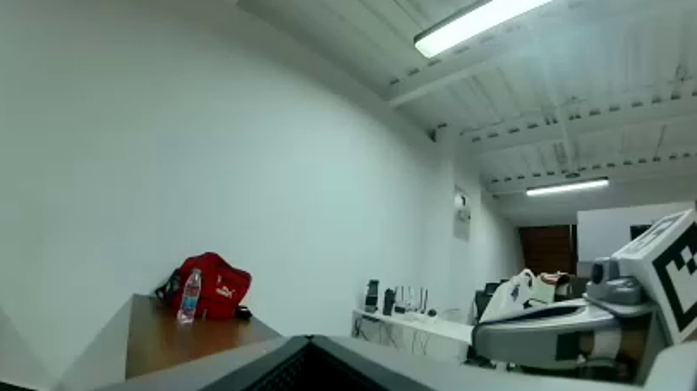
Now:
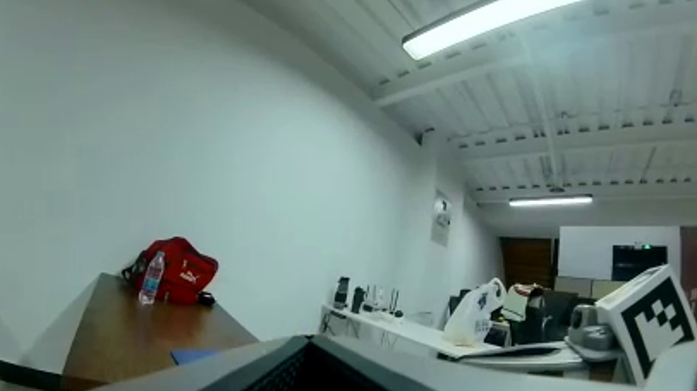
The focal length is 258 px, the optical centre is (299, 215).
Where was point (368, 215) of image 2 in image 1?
[390, 216]
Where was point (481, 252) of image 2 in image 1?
[502, 244]
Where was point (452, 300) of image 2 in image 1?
[478, 295]
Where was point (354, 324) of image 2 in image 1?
[387, 327]
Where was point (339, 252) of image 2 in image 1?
[364, 256]
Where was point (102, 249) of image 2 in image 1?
[128, 269]
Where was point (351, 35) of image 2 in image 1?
[359, 38]
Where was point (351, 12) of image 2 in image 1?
[358, 16]
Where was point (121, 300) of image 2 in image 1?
[157, 321]
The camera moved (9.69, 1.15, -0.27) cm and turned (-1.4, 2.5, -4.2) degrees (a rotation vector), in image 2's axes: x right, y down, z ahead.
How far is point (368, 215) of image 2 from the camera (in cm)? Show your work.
In image 1: (390, 216)
Lens distortion: small
Corrected for the turn = (390, 216) rotated by (1.4, -2.5, 4.2) degrees = (377, 216)
Disparity in x = 377 - 368 = 9 px, too small to triangulate
Depth by eye ≈ 228.4 cm
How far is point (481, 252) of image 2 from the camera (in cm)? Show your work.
In image 1: (502, 244)
Lens distortion: too large to triangulate
Depth by eye ≈ 424.4 cm
